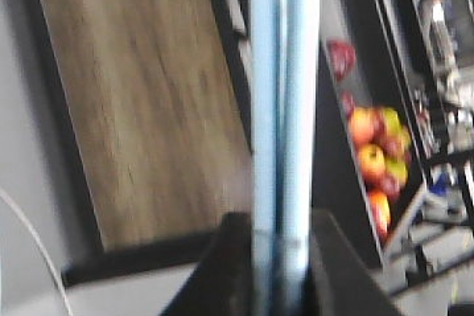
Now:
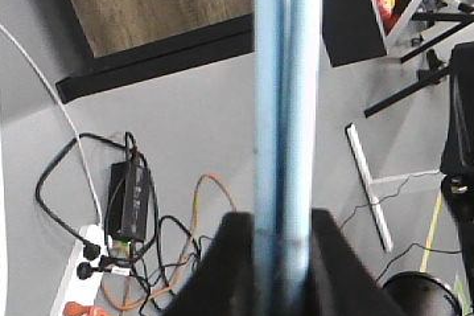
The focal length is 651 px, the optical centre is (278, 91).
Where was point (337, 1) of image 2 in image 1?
[337, 218]
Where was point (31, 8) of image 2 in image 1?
[52, 199]
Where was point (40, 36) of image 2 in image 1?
[55, 226]
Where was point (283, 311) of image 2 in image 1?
on the gripper
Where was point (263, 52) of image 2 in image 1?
moved
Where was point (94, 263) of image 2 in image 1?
out of view
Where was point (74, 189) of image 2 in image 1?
out of view
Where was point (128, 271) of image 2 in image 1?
out of view
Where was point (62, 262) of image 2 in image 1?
out of view
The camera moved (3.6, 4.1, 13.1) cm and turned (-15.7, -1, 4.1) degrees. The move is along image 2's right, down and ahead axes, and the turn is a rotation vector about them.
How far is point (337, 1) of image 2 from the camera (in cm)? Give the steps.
Same point in image 1: (337, 218)
Lens distortion: small
With the camera's turn undone = (337, 218) rotated by (15.7, 1, -4.1) degrees = (350, 33)
Parallax in y = 33 − 1 = 32 px
Pixels from centre = 33 − 91 = -58 px
Depth = (focal length × move down − pixels from centre × move ahead) / parallax = (651 × 4.1 − (-58) × 13.1) / 32 = (2669.1 − (-759.8)) / 32 = 3428.9 / 32 = 107.2 cm
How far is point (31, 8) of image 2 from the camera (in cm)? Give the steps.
Same point in image 1: (52, 199)
Lens distortion: small
With the camera's turn undone = (52, 199) rotated by (15.7, 1, -4.1) degrees = (69, 35)
Parallax in x = 69 − 31 = 38 px
Pixels from centre = 69 − 278 = -209 px
Depth = (focal length × move right − pixels from centre × move ahead) / parallax = (651 × 3.6 − (-209) × 13.1) / 38 = (2343.6 − (-2737.9)) / 38 = 5081.5 / 38 = 133.7 cm
